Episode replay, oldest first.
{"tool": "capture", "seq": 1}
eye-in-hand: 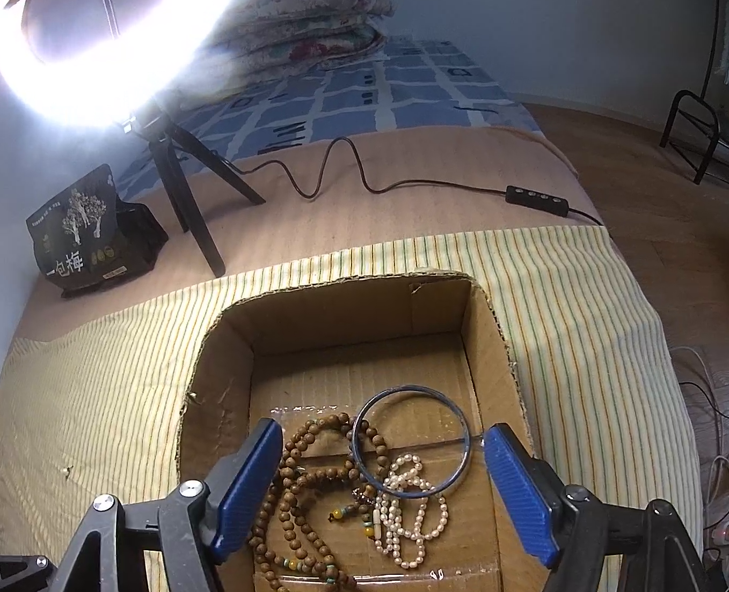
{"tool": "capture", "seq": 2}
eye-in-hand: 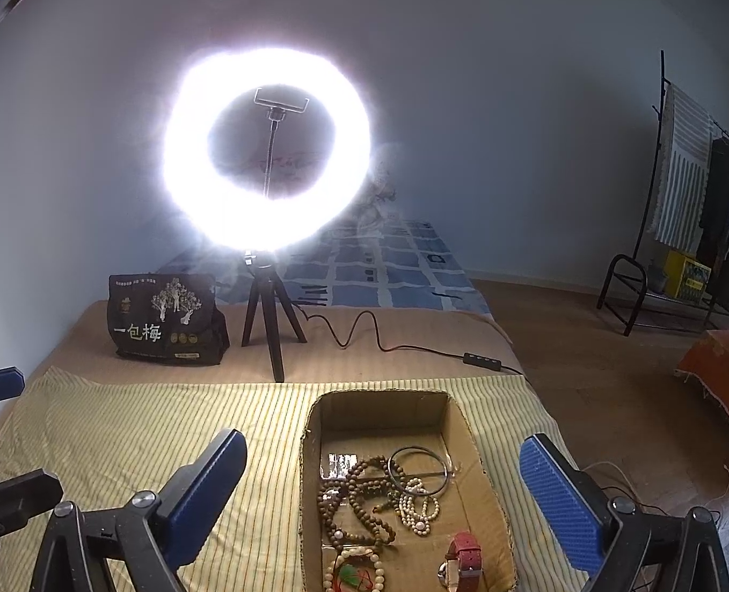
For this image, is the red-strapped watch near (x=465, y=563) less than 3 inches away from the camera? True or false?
False
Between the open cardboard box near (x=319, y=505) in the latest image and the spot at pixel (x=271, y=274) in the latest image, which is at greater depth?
The spot at pixel (x=271, y=274) in the latest image
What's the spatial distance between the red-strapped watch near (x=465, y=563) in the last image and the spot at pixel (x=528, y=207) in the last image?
Roughly 71.4 inches
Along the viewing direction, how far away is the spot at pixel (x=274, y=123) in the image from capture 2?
Roughly 14.6 inches
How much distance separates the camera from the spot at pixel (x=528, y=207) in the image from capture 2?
Roughly 64.4 inches
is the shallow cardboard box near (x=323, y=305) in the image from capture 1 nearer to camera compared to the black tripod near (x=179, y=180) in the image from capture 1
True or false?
True
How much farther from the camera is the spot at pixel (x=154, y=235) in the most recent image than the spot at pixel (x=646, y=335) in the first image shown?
28.7 inches
